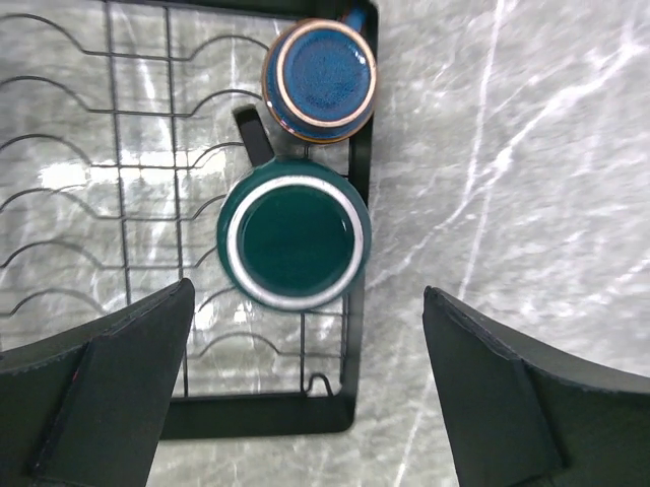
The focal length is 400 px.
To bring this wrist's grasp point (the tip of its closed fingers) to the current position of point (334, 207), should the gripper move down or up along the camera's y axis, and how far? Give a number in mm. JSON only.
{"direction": "up", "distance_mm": 37}

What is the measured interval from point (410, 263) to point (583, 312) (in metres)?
0.18

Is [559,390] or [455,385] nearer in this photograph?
[559,390]

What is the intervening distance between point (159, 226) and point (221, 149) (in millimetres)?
75

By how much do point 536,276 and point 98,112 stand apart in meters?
0.38

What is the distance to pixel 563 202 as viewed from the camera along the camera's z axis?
0.35 m

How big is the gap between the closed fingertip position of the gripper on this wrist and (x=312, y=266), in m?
0.06

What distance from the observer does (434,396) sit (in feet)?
1.21

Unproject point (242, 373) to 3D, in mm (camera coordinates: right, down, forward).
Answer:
(-69, 108, 334)

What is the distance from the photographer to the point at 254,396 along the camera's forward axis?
13.39 inches

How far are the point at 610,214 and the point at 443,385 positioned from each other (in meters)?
0.33

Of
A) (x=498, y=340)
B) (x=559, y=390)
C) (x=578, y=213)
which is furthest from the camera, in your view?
(x=578, y=213)

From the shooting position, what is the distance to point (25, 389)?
6.7cm

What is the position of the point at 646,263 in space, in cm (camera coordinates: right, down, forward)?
(30.8, 1.6, 37.5)

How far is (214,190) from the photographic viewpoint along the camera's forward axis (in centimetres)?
30.1

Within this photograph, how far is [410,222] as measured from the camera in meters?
0.33

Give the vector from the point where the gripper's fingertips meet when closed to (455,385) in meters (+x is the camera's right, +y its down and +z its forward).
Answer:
(0.043, 0.021, -0.038)

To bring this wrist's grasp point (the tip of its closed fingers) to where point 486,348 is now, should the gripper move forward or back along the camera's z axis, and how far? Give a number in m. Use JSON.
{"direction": "back", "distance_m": 0.060}

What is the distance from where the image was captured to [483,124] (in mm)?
323

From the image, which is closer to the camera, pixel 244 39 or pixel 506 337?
pixel 506 337

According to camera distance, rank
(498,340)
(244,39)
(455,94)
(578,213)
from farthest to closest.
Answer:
(578,213), (455,94), (244,39), (498,340)

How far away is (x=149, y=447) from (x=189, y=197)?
0.705 feet

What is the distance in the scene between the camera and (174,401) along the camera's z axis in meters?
0.30

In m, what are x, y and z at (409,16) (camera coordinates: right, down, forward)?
(0.065, -0.174, 0.298)

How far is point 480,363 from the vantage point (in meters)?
0.09

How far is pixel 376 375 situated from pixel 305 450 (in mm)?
95

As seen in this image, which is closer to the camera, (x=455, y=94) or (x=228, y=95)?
(x=228, y=95)
